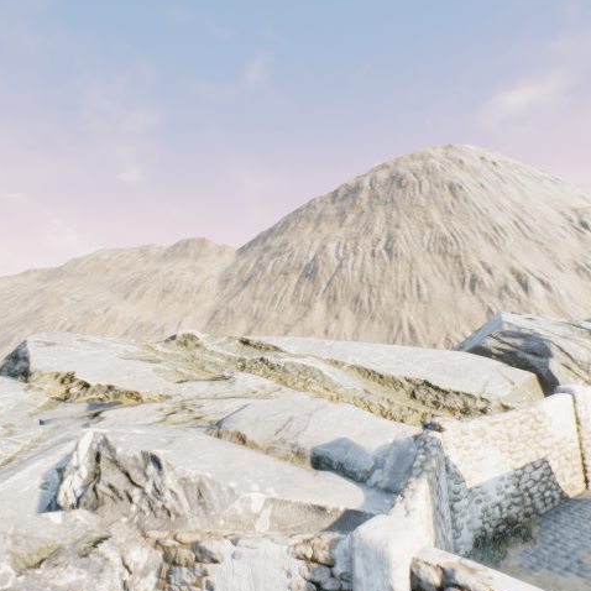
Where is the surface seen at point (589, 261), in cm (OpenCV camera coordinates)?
(4002, -458, 5187)

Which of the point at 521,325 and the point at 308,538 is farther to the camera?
the point at 521,325

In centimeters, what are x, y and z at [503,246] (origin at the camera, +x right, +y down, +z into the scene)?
(3104, -720, 5723)

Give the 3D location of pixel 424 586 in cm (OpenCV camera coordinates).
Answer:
(141, 317, 426)

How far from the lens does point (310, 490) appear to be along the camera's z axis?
7024 mm

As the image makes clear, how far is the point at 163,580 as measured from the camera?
576cm

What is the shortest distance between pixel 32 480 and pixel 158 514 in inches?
145

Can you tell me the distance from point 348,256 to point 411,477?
59.2 m

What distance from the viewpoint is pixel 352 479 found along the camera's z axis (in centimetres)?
812

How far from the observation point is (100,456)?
655 centimetres

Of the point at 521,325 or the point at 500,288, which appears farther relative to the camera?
the point at 500,288

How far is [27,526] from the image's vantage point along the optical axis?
533 cm

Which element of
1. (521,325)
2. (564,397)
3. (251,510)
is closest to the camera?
(251,510)

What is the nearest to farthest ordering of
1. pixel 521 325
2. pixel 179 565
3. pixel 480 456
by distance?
pixel 179 565
pixel 480 456
pixel 521 325

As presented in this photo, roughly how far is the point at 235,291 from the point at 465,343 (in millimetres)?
53987

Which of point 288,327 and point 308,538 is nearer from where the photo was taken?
point 308,538

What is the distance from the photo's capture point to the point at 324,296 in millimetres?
59603

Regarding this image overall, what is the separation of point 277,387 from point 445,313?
130 feet

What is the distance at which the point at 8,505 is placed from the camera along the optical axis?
7347 mm

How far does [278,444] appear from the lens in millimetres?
8885

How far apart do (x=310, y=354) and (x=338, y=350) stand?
142cm

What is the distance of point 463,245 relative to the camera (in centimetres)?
5881

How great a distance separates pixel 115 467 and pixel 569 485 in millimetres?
13166
